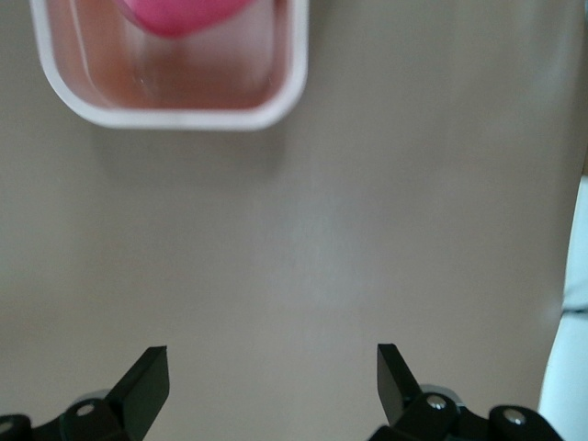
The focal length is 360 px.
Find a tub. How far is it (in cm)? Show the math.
Pixel: (231, 114)
Edges: (41, 65), (308, 65)
Size in pixels = 308 - 41 = 267 px
Real size ≈ 23.7 cm
Depth = focal length × real size / size in pixels = 360 × 23.7 / 267 = 32.0 cm
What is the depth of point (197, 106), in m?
0.457
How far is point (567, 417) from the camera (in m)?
0.573
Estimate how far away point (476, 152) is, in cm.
49.0
